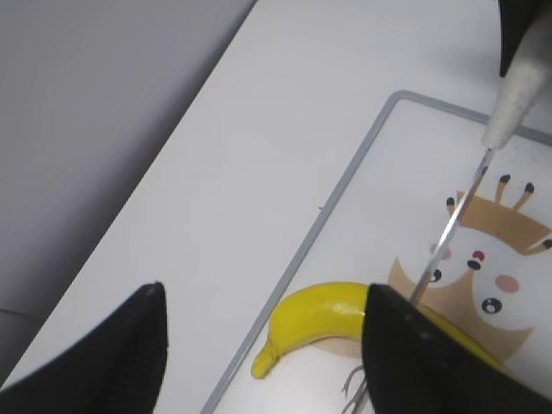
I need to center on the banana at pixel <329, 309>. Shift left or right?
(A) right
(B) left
A
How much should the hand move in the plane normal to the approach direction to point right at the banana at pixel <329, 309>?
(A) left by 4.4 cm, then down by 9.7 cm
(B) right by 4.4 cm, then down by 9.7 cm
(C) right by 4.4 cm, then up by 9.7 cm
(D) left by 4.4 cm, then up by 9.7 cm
B
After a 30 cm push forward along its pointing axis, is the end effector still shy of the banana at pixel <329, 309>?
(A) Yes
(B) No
B
